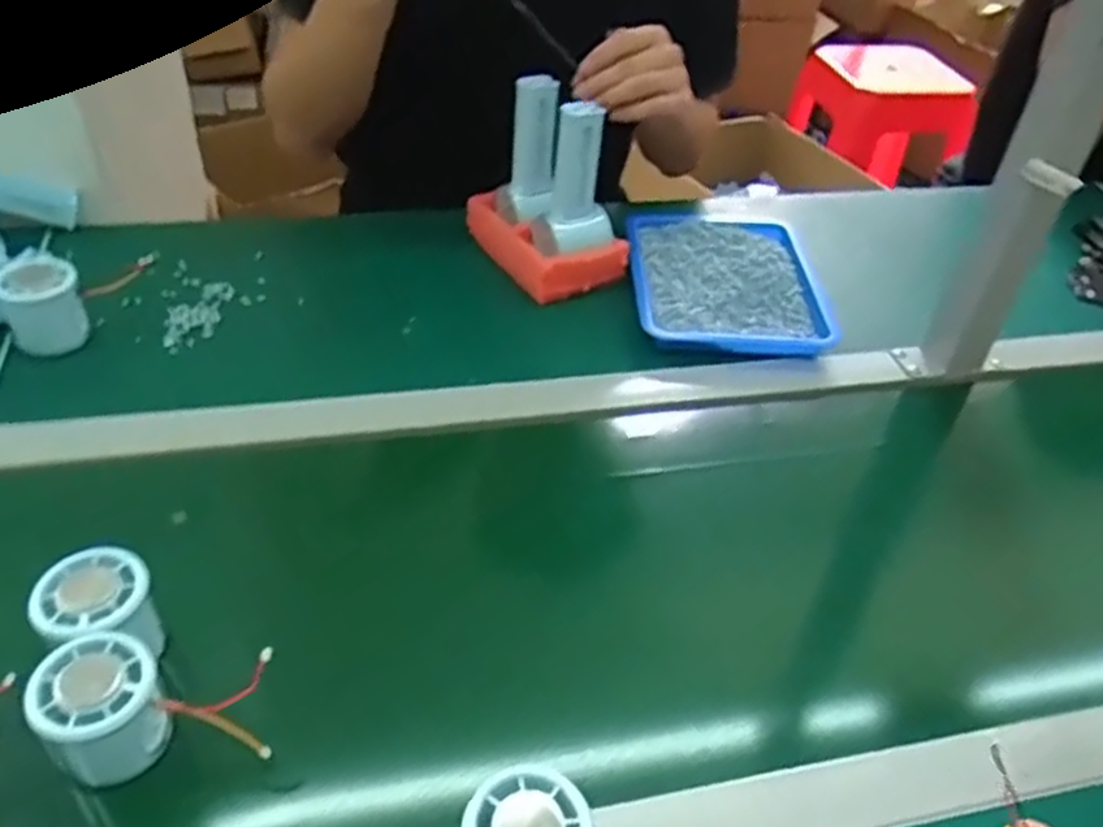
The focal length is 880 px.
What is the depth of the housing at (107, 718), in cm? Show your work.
Opposite edges: (97, 632), (97, 787)
Physical span: about 7.9 cm
Span in pixels = 787 - 632 = 155 px
Depth = focal length * physical span / span in pixels = 880 * 7.9 / 155 = 44.9 cm
